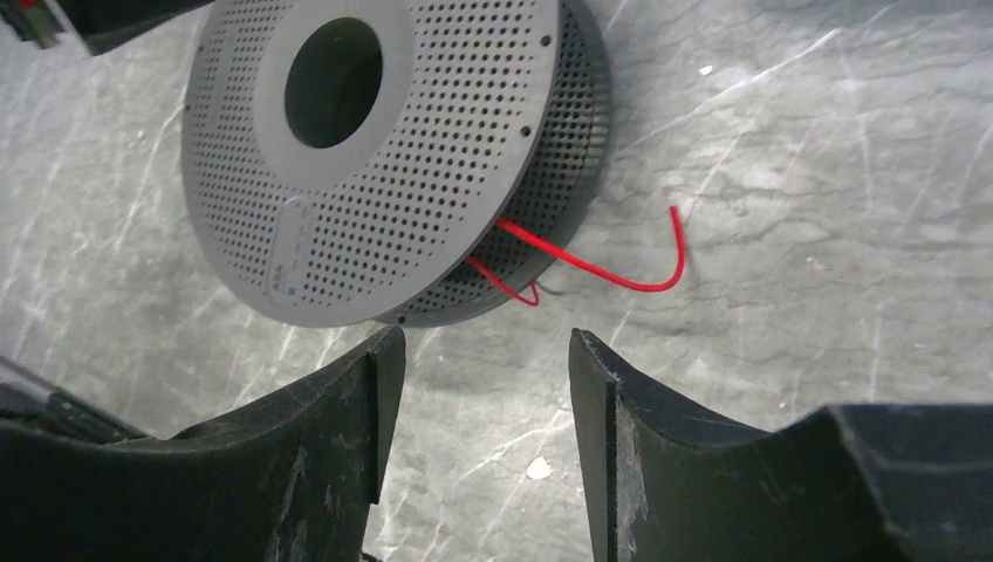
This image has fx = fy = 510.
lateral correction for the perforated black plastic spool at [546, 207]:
right
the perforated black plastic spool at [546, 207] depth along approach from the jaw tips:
9 centimeters
